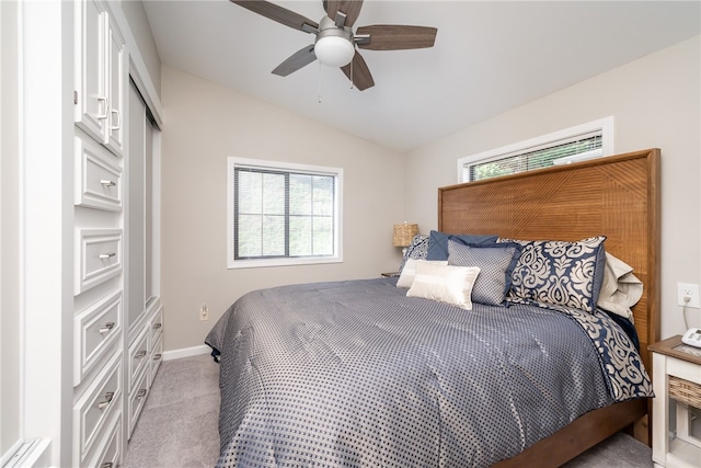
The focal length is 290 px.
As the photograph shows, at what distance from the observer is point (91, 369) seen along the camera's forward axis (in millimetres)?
1158

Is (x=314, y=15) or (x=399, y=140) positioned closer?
(x=314, y=15)

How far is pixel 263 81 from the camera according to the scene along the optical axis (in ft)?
9.52

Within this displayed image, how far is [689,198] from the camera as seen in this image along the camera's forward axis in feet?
5.35

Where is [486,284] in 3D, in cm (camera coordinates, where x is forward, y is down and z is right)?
(185, 32, 87)

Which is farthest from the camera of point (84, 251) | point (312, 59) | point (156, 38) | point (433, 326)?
point (156, 38)

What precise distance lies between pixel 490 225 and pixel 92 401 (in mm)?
2877

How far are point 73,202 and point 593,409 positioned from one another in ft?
7.68

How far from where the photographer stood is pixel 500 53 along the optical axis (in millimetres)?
2023

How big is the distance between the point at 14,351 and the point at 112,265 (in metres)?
0.62

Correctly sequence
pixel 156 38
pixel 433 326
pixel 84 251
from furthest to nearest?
pixel 156 38, pixel 433 326, pixel 84 251

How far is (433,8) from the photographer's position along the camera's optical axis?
1801 millimetres

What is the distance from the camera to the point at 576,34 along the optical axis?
5.78ft

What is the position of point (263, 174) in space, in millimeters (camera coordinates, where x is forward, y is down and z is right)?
(3387, -689, -1014)

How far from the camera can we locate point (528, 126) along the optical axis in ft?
8.10

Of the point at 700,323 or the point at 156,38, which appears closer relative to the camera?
the point at 700,323

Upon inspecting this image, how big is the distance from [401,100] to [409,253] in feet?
4.90

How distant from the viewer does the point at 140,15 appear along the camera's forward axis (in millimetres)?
2057

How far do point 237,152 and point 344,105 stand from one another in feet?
4.15

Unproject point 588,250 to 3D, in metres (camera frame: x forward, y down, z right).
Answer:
(1.75, 0.10, 1.44)

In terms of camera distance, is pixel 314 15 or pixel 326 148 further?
pixel 326 148

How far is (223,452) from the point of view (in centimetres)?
83

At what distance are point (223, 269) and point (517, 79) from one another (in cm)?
319
